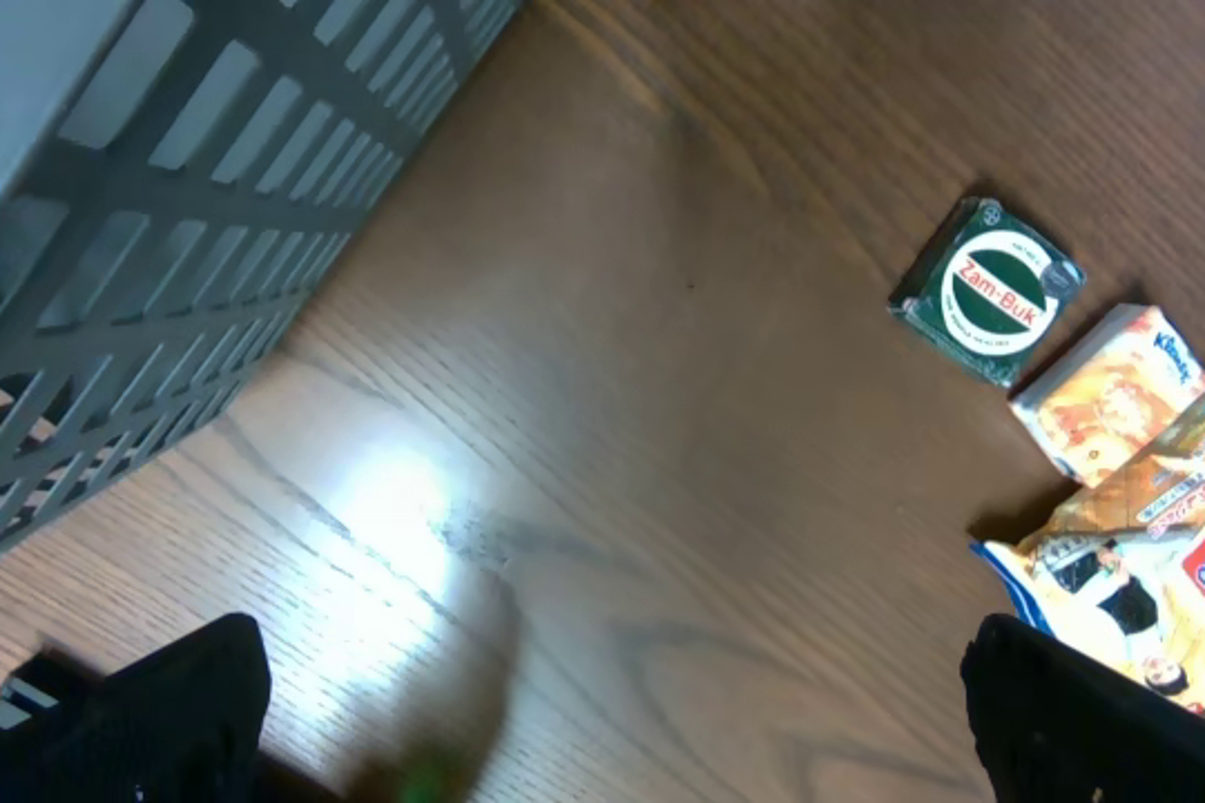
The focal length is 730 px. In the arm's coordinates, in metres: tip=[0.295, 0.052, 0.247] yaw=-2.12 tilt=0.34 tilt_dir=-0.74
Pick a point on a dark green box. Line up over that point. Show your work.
Dark green box: at (985, 293)
Going straight down, the gripper lands at: (571, 408)
Error right in the picture ≈ 0.187 m
Error up in the picture ≈ 0.056 m
Picture right, in the arm's axes = (cos(yaw), sin(yaw)) = (cos(-2.12), sin(-2.12)) = (-0.522, -0.853)
Picture up, in the arm's axes = (-sin(yaw), cos(yaw)) = (0.853, -0.522)
Move = error right × picture right + error up × picture up = 0.187 × (-0.522, -0.853) + 0.056 × (0.853, -0.522) = (-0.050, -0.189) m
Goal = tip + move = (0.295, 0.052) + (-0.050, -0.189) = (0.245, -0.137) m
Length of the move = √((-0.050)² + (-0.189)²) = 0.196 m
Lined up already (within 0.02 m)? 0.196 ≥ 0.02, so no
